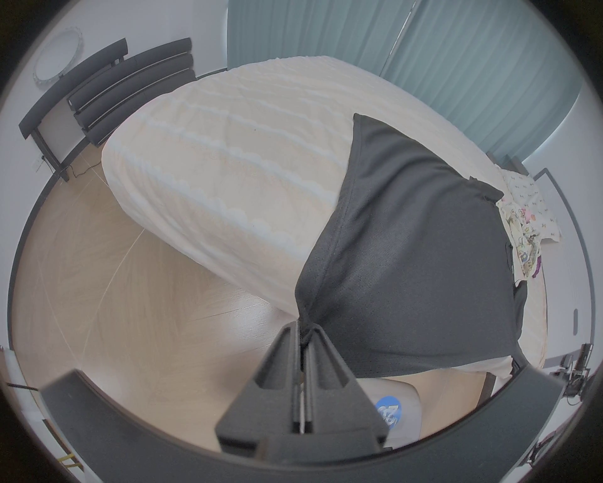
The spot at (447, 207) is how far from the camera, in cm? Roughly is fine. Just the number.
23
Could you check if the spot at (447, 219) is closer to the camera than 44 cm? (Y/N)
Y.
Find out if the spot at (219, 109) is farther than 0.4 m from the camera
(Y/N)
N.
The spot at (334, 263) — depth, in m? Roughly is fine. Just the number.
0.16
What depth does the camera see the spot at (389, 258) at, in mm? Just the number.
175
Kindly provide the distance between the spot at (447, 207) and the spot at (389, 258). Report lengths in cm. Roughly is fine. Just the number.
19
